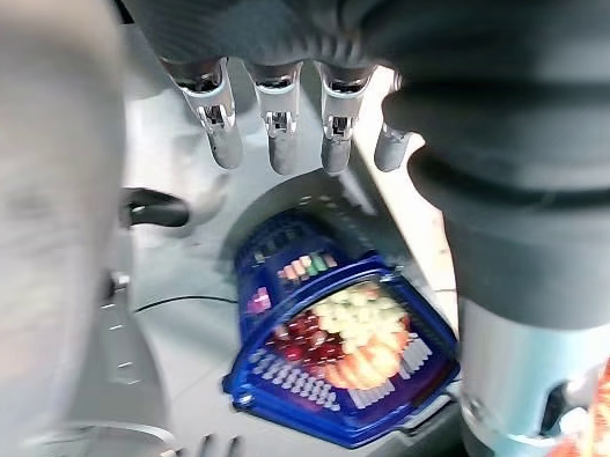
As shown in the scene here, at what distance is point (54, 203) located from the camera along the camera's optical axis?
131mm

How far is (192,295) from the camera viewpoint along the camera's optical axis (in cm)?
86.6

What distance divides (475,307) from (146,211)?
65.2 cm

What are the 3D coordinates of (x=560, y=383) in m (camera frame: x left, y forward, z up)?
(-0.050, 0.068, -0.030)

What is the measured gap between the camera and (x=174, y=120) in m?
0.669

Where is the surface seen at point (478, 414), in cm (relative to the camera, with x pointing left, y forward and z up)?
(-4.0, 8.1, -4.3)

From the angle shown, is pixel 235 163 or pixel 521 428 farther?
pixel 235 163

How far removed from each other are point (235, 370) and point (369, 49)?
1.711 ft

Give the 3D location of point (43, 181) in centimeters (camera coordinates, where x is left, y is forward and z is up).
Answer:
(9.0, 12.8, 1.6)

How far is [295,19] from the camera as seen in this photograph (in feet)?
0.260

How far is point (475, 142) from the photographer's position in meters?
0.057

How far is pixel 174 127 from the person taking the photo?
0.674m

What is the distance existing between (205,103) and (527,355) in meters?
0.119

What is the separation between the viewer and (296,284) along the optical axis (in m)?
0.532

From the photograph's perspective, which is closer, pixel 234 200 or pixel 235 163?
pixel 235 163

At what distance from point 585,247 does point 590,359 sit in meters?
0.027

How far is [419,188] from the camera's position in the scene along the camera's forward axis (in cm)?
7.1

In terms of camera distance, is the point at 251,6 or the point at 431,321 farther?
the point at 431,321

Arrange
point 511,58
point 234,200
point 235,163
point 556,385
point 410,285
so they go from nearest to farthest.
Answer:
1. point 511,58
2. point 556,385
3. point 235,163
4. point 410,285
5. point 234,200

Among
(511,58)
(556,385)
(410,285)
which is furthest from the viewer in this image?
(410,285)

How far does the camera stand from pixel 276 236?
2.345ft

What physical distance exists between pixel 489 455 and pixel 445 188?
0.067 metres

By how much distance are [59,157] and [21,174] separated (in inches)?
0.72
